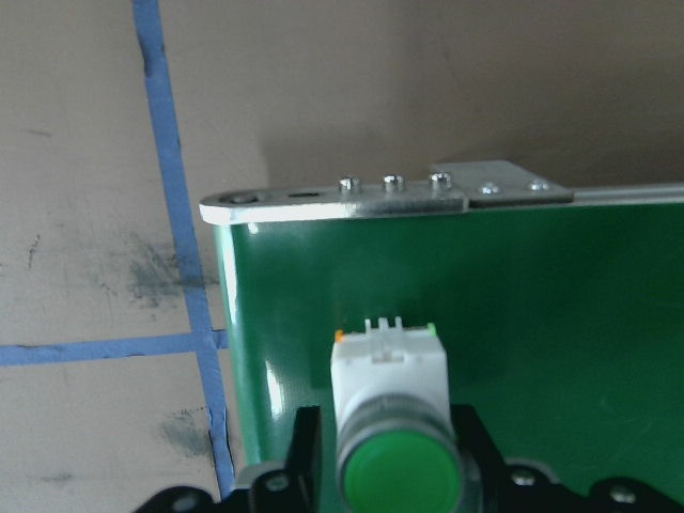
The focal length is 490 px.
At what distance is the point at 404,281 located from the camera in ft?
0.515

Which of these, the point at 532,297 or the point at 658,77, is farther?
the point at 658,77

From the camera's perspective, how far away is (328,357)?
0.540ft

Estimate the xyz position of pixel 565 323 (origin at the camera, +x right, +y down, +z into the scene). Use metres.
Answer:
(0.072, 0.023, 0.164)

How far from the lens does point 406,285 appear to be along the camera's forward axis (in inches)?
6.20

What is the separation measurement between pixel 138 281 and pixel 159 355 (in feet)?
0.128

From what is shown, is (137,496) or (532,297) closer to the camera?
(532,297)

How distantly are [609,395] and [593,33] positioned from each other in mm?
142

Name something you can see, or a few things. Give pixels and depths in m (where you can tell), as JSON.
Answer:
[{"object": "metal end bracket", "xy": [353, 199], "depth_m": 0.151}, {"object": "button", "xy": [398, 429]}]

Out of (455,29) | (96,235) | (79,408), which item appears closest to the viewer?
(455,29)

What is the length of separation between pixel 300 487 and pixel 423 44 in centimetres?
16.9

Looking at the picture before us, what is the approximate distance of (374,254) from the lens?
0.505 ft

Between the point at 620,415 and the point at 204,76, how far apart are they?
20.4cm

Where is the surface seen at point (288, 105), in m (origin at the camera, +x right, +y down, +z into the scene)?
(-0.025, -0.062, 0.206)

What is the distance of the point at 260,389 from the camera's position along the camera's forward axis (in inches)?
6.64

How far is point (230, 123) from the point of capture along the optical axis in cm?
20.8

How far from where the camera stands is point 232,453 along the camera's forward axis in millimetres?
261

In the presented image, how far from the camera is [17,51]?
0.648 feet
